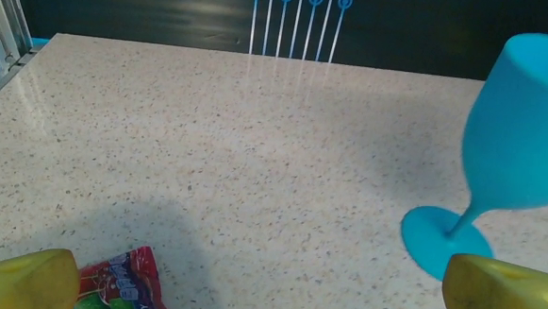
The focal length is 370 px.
[request] Would the blue goblet near (508, 147) be cut away before the middle if you cropped the photo bit by bit from its left side?
[reply] no
[request] To push the blue goblet near (508, 147) off the nearer of the photo's left and right edges, which side of it do I poke, left or right?
[reply] left
